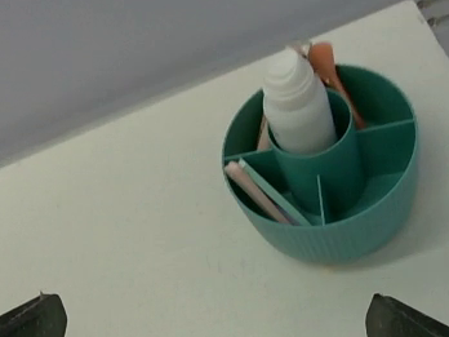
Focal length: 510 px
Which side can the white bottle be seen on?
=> right
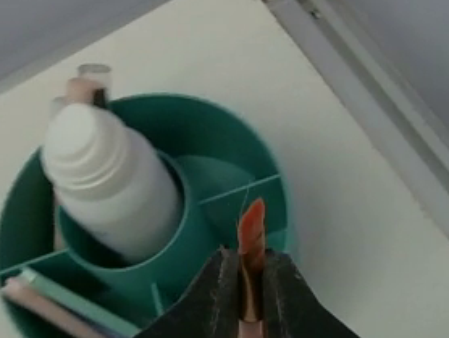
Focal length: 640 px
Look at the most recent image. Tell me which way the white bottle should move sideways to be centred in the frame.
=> right
